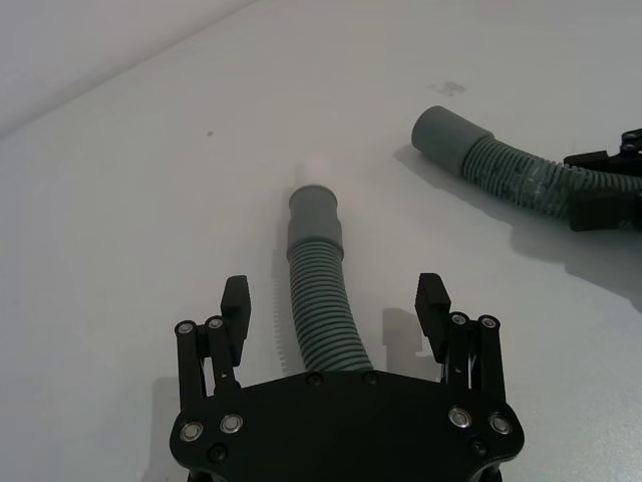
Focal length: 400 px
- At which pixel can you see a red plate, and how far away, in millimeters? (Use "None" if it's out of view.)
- None
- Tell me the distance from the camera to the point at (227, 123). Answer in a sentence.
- The distance from the camera to the point at (227, 123) is 272mm.
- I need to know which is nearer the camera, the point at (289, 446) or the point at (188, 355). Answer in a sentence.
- In the comparison between the point at (289, 446) and the point at (188, 355), the closer to the camera is the point at (289, 446).
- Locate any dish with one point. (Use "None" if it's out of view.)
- None
